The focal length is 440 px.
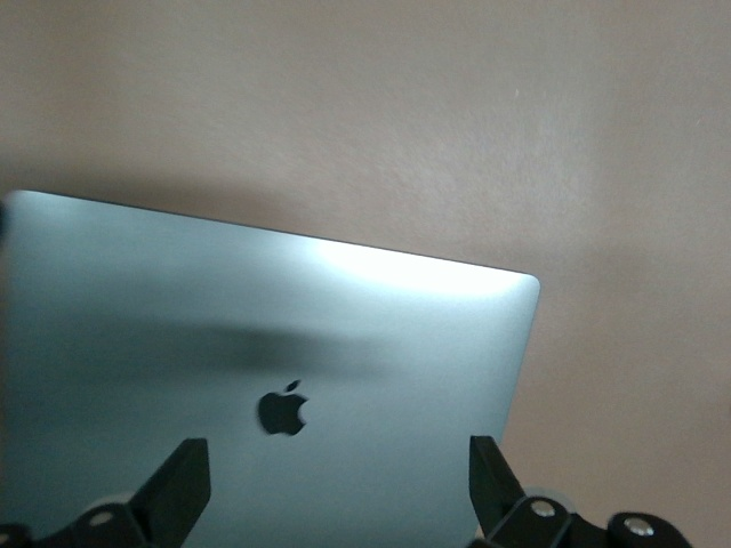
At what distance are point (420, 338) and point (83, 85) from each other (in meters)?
0.231

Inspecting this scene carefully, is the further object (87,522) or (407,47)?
(407,47)

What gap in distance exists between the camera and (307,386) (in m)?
0.272

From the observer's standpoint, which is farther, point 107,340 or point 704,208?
point 704,208

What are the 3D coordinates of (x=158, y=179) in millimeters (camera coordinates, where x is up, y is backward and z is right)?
(54, -239, -115)

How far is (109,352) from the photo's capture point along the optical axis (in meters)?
0.247

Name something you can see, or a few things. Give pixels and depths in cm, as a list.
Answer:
- dark apple logo [283,409]: 27.1 cm

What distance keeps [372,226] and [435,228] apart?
39 millimetres

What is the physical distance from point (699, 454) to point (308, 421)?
31.2 centimetres

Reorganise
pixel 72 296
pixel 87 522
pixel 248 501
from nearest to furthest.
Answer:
pixel 87 522, pixel 72 296, pixel 248 501

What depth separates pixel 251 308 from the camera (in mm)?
256

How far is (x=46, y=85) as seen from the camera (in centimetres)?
22.1

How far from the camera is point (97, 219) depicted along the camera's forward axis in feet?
0.759

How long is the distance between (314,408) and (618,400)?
223 millimetres

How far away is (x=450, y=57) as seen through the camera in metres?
0.252

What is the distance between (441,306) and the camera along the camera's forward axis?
10.89 inches

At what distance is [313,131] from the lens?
248 mm

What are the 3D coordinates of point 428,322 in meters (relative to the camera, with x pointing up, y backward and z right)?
(-0.027, -0.277, 0.037)
